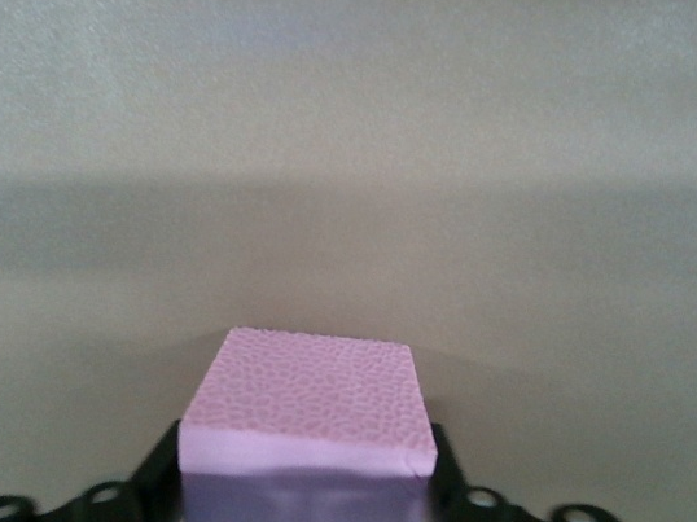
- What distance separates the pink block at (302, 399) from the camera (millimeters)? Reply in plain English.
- In camera coordinates, the pink block at (302, 399) has a depth of 130 millimeters.
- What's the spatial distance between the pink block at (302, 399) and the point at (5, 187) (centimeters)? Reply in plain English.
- The pink block at (302, 399) and the point at (5, 187) are 11.5 centimeters apart.
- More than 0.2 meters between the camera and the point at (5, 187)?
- no
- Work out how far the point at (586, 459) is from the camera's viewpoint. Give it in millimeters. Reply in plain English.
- Looking through the camera, the point at (586, 459) is about 181 millimeters away.
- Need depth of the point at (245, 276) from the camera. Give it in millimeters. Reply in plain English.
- The point at (245, 276) has a depth from the camera of 163 millimeters.
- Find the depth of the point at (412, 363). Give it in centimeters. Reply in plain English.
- From where the picture was taken, the point at (412, 363) is about 15.6 centimeters away.
